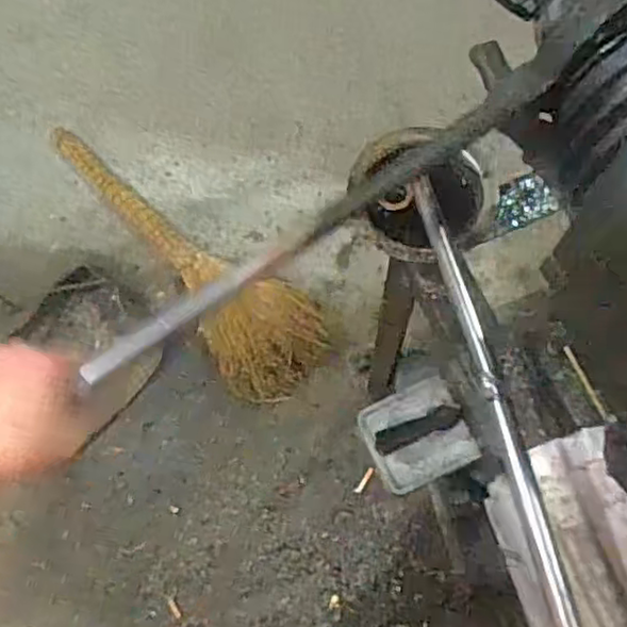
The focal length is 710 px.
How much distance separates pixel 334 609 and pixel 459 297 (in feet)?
3.05

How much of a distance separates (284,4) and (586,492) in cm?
139.5

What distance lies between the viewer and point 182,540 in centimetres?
132.3

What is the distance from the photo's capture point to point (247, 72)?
165.7 cm

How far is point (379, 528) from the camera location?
4.320ft

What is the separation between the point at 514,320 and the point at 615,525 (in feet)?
0.63

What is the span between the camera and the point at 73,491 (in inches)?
51.97

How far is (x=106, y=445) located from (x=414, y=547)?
603 mm

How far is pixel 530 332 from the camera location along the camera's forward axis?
25.52 inches

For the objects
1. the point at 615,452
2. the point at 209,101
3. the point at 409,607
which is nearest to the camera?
the point at 615,452

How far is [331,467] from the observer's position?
135.0 cm

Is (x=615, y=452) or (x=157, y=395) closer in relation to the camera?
(x=615, y=452)

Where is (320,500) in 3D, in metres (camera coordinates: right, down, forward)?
(0.014, 0.349, 1.331)

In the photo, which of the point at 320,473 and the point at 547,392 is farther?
the point at 320,473

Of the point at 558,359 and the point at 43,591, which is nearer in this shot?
the point at 558,359

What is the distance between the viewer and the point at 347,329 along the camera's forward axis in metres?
1.48

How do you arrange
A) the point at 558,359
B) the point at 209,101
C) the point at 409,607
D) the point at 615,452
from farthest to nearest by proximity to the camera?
the point at 209,101 > the point at 409,607 > the point at 558,359 > the point at 615,452

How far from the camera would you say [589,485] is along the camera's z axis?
594 mm

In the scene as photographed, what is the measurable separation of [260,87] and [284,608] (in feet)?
3.69

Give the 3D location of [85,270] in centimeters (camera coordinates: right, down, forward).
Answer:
(-46.1, -8.7, 144.2)

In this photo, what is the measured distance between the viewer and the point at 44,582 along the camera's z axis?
1.29 m

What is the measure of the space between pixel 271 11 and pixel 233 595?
4.166 feet

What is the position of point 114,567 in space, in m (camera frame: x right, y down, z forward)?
(-0.364, 0.465, 1.315)
